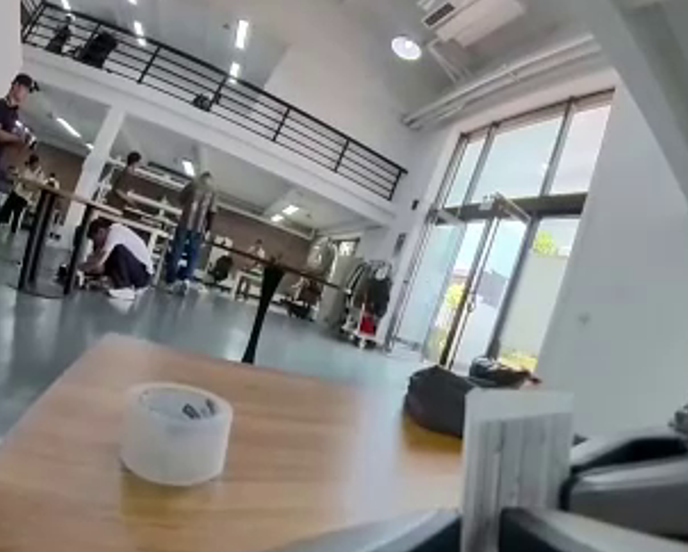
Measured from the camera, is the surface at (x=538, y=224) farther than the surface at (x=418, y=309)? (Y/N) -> N
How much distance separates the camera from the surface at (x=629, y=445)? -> Roughly 0.13 m
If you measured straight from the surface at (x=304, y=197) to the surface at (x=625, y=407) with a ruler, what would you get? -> Roughly 5.56 m
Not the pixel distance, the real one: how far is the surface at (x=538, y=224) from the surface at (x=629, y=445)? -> Roughly 4.16 m
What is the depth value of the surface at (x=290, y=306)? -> Roughly 6.15 m
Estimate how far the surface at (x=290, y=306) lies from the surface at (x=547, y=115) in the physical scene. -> Roughly 5.01 m
